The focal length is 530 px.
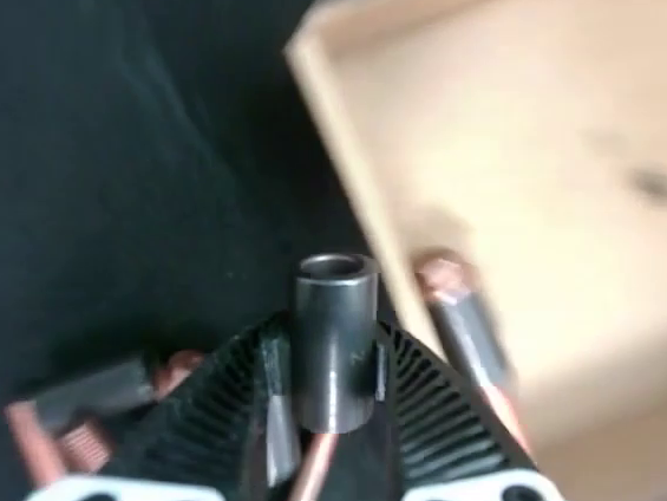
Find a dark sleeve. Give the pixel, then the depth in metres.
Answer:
[338,338], 0.115 metres

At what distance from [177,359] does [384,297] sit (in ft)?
0.232

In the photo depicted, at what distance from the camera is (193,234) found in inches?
6.81

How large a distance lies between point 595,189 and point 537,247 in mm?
27

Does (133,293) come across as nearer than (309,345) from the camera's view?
No

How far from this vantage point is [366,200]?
0.134 metres

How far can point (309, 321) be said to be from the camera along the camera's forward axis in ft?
0.377

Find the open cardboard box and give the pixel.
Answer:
(537, 148)

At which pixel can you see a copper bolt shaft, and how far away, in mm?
(307, 485), 186 mm

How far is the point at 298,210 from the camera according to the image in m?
0.173

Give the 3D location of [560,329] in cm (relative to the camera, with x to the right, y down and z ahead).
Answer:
(8.2, 2.8, 18.9)

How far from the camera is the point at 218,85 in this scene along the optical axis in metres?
0.161

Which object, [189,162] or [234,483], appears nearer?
[234,483]

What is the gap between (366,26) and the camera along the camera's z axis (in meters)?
0.139

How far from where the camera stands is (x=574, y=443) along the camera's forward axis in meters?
0.180

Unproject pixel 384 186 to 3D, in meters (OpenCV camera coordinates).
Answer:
(0.016, -0.021, 0.171)

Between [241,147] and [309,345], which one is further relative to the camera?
[241,147]

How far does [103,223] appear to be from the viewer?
170 mm

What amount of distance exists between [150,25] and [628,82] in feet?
0.484

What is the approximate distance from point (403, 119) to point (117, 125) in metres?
0.086
